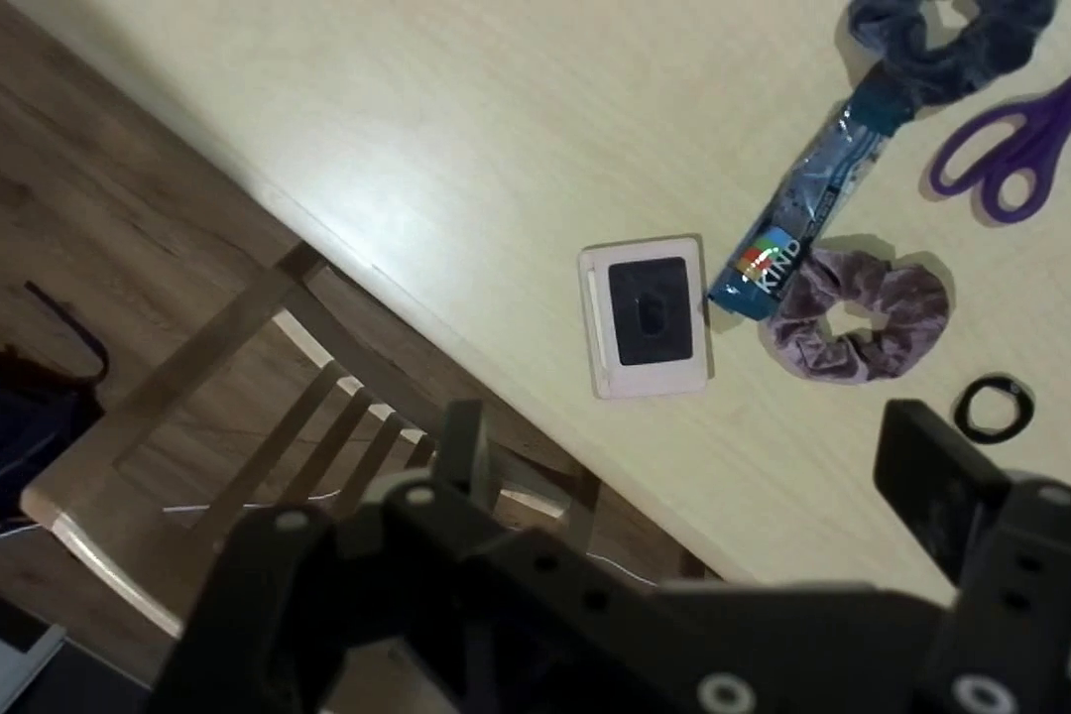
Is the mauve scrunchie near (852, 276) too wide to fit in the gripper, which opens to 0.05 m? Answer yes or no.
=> Yes
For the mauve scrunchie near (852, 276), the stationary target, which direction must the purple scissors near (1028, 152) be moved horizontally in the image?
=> left
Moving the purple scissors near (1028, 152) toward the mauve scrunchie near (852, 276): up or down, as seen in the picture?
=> down
